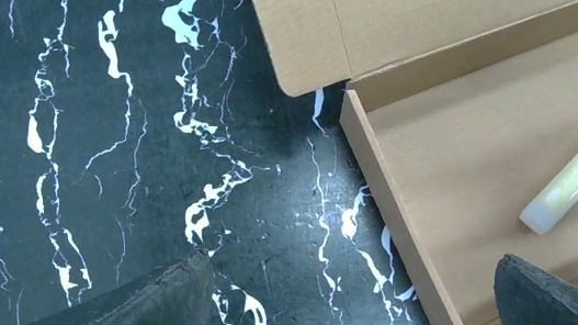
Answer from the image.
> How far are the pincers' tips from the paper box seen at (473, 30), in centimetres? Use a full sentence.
The separation between the fingertips and the paper box seen at (473, 30) measures 21.6 cm.
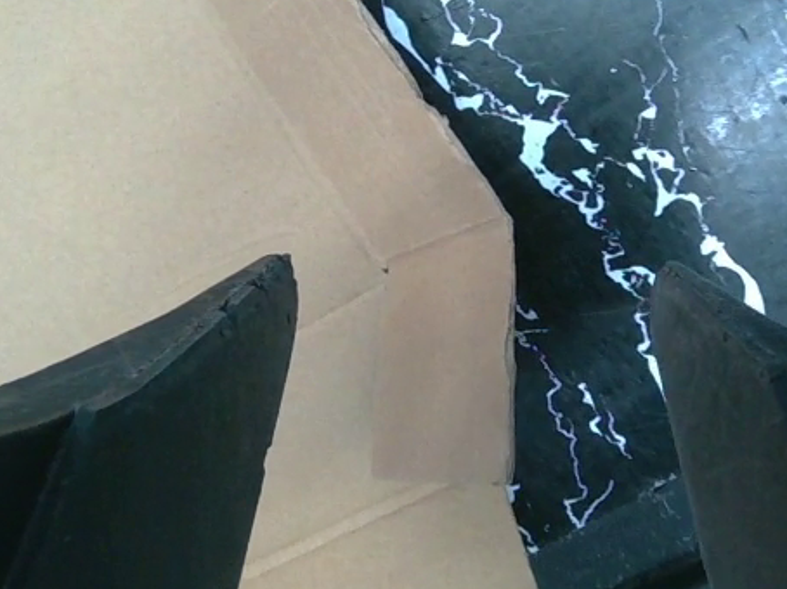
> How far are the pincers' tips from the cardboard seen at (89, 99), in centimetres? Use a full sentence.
The separation between the fingertips and the cardboard seen at (89, 99) measures 14.1 cm.
